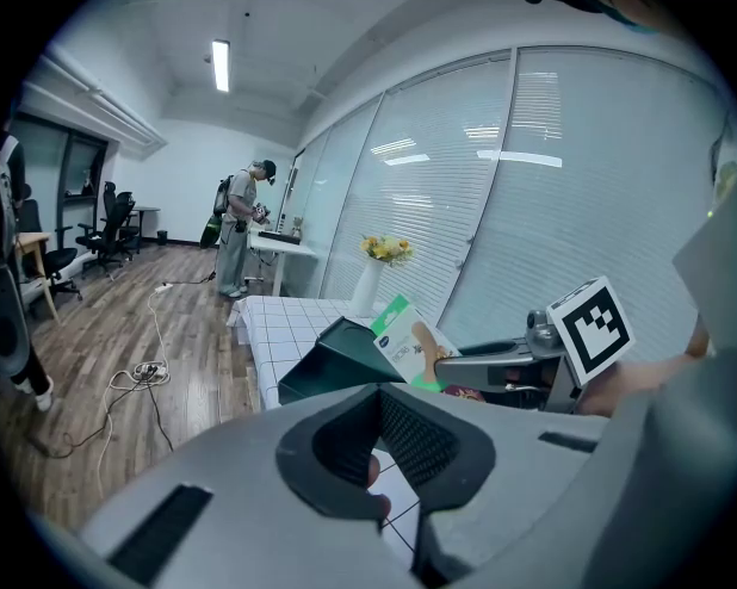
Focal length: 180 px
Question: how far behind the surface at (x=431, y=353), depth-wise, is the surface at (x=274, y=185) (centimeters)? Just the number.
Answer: 312

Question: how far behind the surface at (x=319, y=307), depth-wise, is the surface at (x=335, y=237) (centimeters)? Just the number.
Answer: 77

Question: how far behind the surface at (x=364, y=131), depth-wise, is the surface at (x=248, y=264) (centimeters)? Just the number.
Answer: 144

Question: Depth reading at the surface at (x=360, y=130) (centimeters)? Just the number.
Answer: 130

